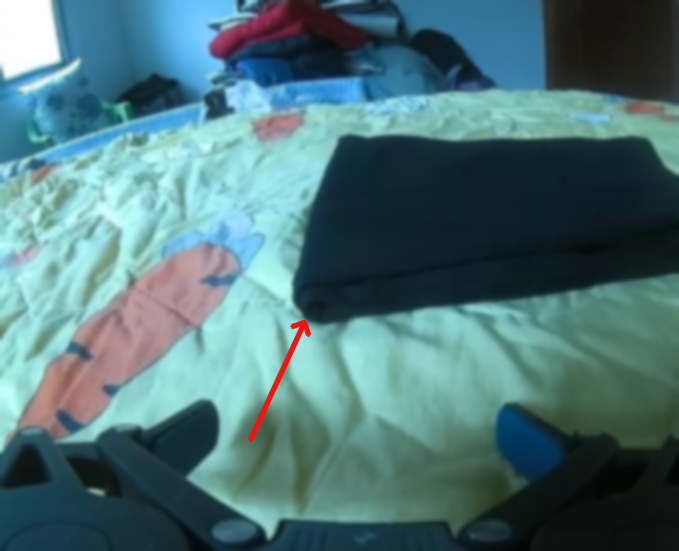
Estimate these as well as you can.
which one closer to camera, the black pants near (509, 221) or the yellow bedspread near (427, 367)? The yellow bedspread
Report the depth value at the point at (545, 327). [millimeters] 178 mm
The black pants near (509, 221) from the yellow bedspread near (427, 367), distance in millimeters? 95 mm
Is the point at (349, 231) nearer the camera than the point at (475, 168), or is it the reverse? The point at (349, 231)
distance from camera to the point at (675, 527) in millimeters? 46 mm
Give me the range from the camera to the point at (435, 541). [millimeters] 56 mm
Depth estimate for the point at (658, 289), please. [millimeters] 185 mm
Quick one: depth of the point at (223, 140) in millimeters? 586 mm
